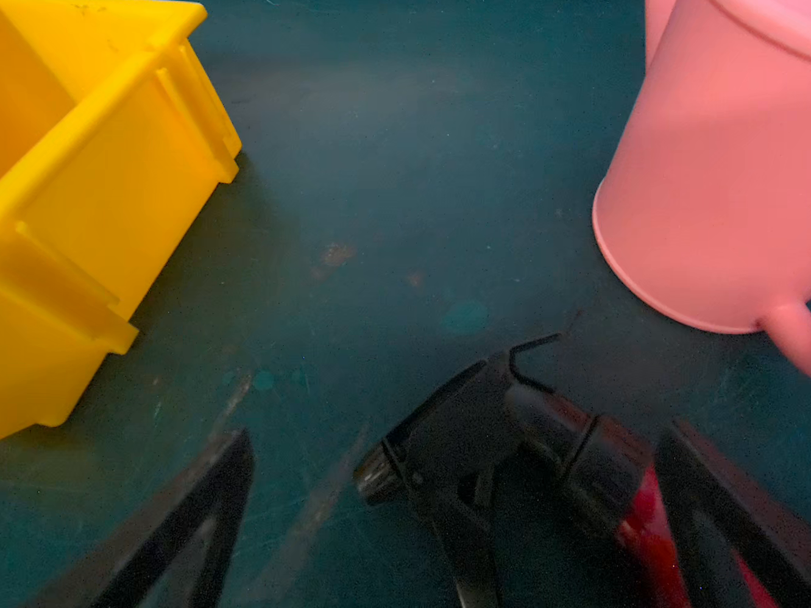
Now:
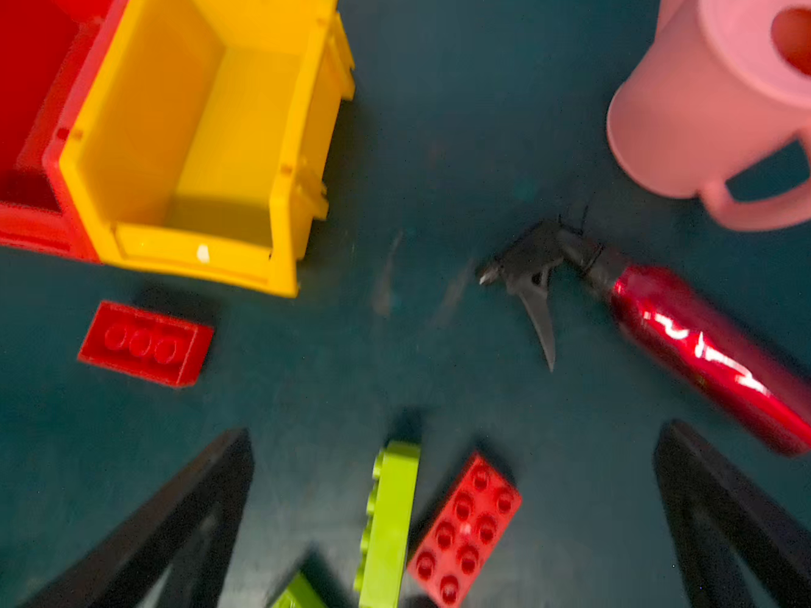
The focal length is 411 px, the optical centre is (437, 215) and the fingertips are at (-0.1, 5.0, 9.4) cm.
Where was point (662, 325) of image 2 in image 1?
out of view
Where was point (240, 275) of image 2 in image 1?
out of view
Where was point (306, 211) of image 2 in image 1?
[64, 329]
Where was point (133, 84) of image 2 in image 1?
out of view
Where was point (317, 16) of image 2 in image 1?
[148, 43]
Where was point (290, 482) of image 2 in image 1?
out of view
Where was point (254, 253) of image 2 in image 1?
out of view
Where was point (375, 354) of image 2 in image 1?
out of view
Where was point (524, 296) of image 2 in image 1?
[441, 529]
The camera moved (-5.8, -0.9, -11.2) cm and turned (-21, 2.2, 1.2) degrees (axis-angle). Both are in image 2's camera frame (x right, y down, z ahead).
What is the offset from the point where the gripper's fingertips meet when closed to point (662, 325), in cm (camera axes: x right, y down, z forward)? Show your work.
Same point in image 1: out of view, so can't triangulate
Depth by eye ≈ 23.3 cm
Right of the camera ≈ 12.8 cm
Down from the camera ≈ 5.9 cm
Offset = (right, down, depth) − fingertips = (12.8, 5.9, 23.3) − (-0.1, 5.0, 9.4) = (12.9, 0.9, 13.9) cm
Would the fingertips close on that exact spot? no
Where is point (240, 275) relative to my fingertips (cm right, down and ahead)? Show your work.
Same point in image 1: out of view, so can't triangulate
Depth by eye ≈ 24.4 cm
Right of the camera ≈ -11.7 cm
Down from the camera ≈ 3.4 cm
Offset = (right, down, depth) − fingertips = (-11.7, 3.4, 24.4) − (-0.1, 5.0, 9.4) = (-11.6, -1.6, 15.0) cm
Would the fingertips close on that exact spot? no
